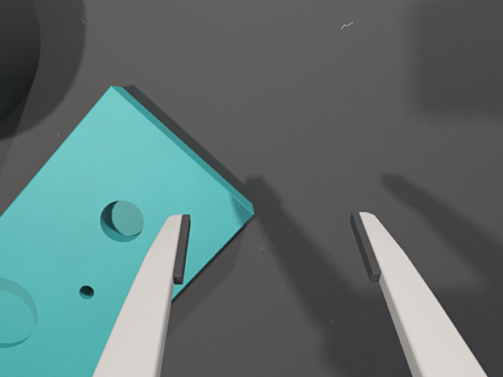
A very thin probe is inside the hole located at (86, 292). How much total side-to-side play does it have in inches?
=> 0.3 inches.
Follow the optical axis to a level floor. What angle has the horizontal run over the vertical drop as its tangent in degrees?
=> 13°.
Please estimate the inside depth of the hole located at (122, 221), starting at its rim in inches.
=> 0.4 inches.
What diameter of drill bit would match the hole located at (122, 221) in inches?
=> 0.8 inches.
